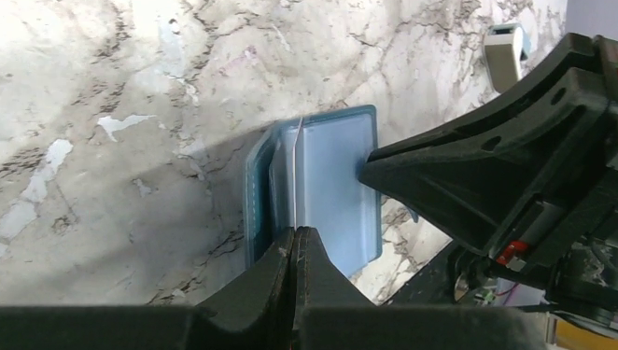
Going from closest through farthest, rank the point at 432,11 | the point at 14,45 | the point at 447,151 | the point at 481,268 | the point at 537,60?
the point at 14,45 → the point at 447,151 → the point at 432,11 → the point at 481,268 → the point at 537,60

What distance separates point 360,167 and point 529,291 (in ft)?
1.352

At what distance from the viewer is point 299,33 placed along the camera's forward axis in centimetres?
20.4

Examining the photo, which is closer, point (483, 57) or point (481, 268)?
point (483, 57)

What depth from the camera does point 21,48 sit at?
0.407 ft

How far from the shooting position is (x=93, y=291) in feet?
0.492

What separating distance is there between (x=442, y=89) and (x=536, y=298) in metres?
0.357

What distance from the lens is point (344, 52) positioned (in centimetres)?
23.0

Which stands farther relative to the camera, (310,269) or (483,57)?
(483,57)

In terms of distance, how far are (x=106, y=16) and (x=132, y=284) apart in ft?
0.327

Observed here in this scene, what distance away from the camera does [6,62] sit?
0.400 feet

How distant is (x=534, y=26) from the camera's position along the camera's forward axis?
1.512 ft

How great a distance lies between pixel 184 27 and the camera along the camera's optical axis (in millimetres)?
160

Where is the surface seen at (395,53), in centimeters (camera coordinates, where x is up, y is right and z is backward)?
(8.0, 5.7, -26.7)

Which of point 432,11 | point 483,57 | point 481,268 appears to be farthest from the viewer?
point 481,268

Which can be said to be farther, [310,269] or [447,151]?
[447,151]

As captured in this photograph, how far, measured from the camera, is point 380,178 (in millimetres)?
228

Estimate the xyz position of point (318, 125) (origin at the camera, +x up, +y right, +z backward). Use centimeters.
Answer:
(2.6, 0.5, -21.1)

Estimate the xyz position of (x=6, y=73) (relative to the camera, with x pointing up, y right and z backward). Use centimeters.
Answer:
(3.0, -9.0, -12.2)

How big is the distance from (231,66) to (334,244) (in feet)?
0.366

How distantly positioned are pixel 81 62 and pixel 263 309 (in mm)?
111

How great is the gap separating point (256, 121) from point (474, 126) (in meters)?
0.109

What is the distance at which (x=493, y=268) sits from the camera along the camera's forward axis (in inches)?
16.84
